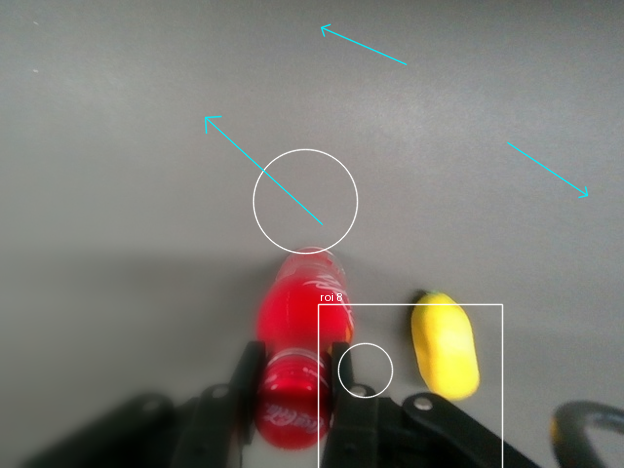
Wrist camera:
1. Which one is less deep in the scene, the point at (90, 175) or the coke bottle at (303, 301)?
The coke bottle at (303, 301).
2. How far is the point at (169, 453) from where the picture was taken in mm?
77 millimeters.
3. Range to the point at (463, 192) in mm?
312 millimeters.
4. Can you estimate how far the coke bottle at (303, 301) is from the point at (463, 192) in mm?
199 millimeters.
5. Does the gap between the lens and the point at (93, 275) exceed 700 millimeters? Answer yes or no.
No.
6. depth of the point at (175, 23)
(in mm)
293 millimeters.
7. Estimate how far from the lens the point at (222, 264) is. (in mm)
318 millimeters.
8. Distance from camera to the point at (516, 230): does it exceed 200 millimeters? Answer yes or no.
Yes.
